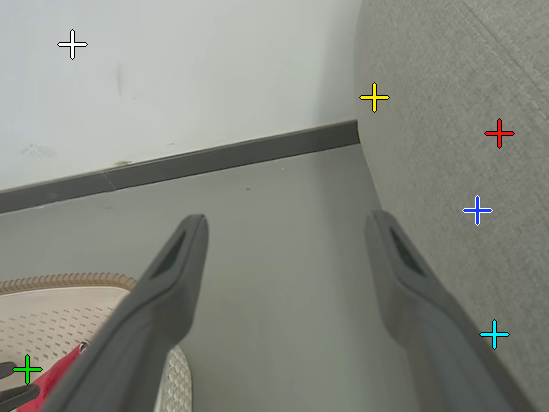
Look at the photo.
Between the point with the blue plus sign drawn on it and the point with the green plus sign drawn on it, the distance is 498 millimeters.
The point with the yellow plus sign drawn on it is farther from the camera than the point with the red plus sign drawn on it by 145 millimeters.
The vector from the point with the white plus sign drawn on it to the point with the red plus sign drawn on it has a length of 437 millimeters.
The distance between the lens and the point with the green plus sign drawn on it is 447 millimeters.
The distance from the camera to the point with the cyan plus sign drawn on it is 171 millimeters.
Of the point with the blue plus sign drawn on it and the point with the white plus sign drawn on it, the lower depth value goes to the point with the blue plus sign drawn on it.
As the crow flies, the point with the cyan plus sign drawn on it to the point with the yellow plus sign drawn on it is 204 millimeters.
